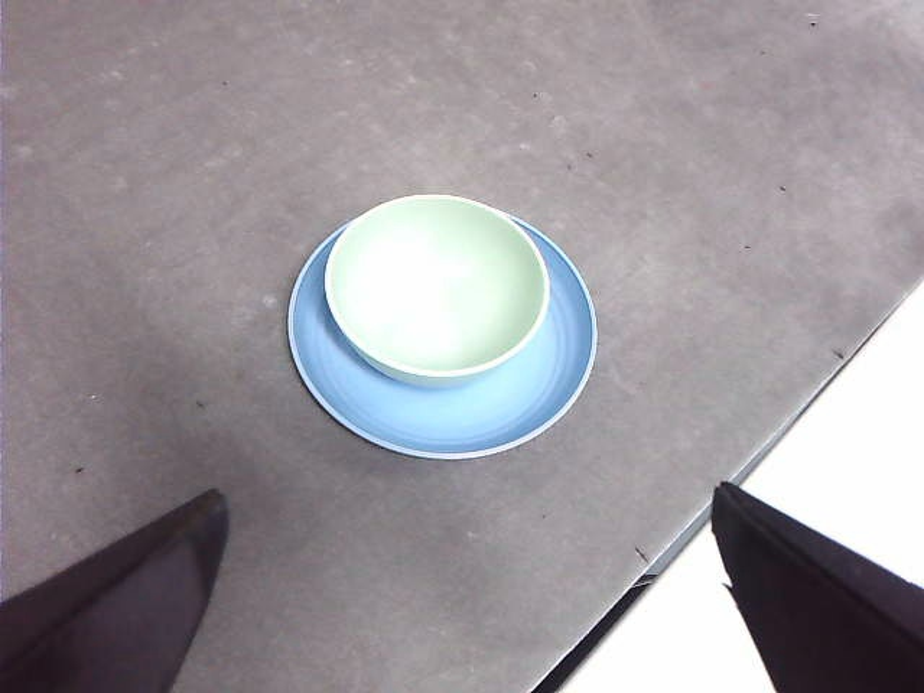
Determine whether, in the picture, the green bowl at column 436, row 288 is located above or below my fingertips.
Above.
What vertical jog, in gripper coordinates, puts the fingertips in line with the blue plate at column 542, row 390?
4.0 in down.
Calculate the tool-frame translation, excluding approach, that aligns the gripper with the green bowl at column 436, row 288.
1.0 in left / 2.0 in down.
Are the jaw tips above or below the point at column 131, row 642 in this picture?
Above.
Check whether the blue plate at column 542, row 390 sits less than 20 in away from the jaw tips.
Yep.
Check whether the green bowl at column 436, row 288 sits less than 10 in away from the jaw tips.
Nope.
